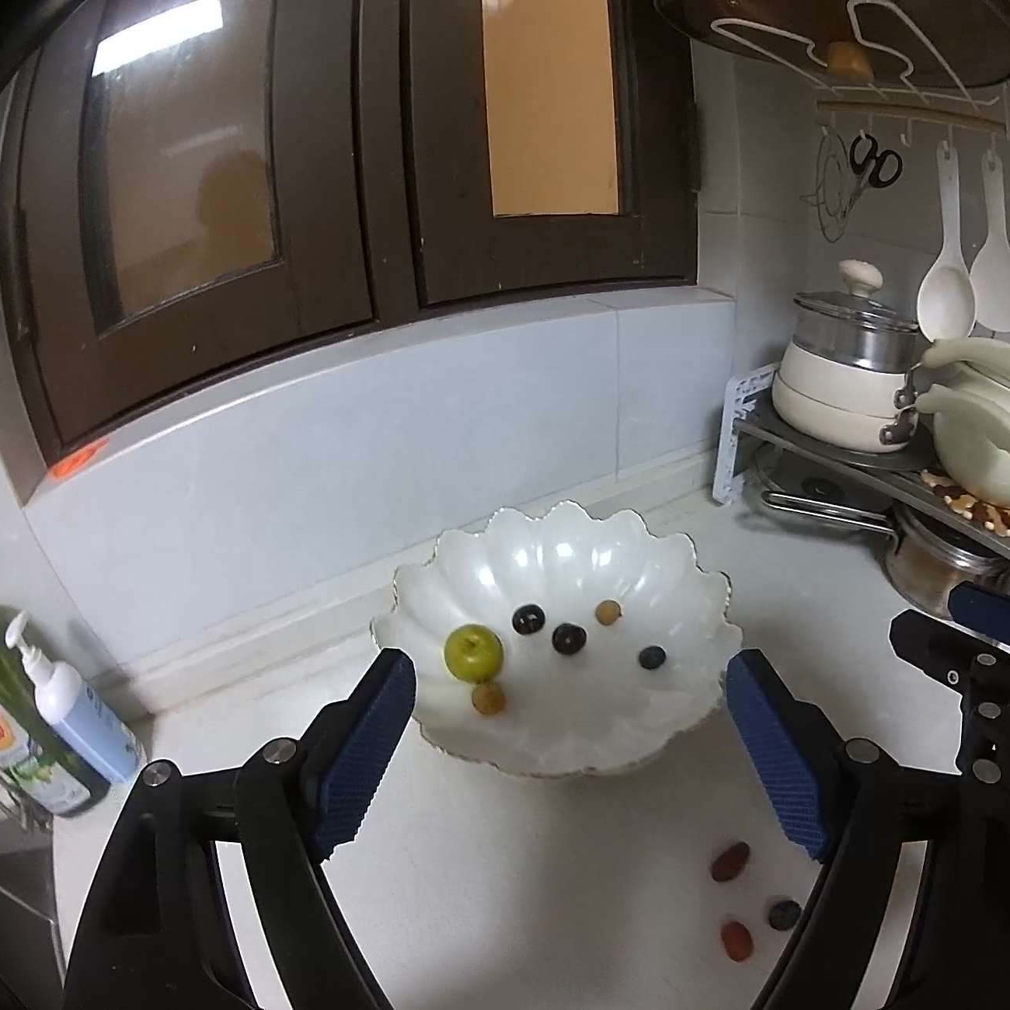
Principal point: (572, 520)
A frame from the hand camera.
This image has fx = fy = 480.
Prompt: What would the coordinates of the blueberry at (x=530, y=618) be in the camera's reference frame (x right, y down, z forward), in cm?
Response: (-3.5, 7.9, 40.8)

